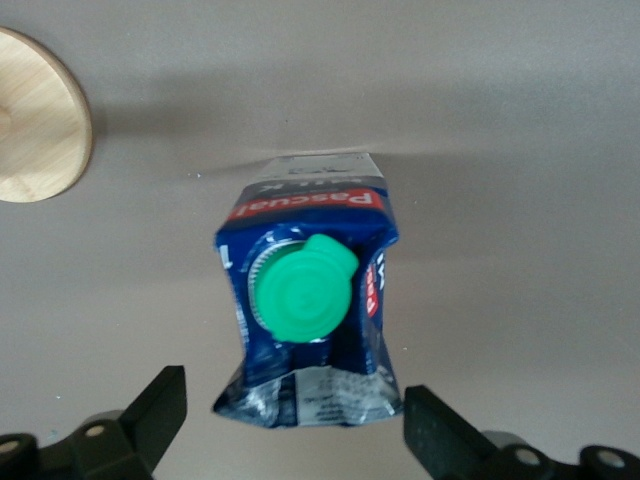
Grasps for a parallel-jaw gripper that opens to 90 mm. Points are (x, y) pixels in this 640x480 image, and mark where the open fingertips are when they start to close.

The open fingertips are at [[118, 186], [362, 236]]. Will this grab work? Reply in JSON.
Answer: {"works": false, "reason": "finger_hits_object"}

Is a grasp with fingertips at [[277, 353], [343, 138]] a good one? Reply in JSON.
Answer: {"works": false, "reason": "finger_hits_object"}

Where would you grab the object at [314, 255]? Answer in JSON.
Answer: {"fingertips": [[220, 291], [410, 288]]}

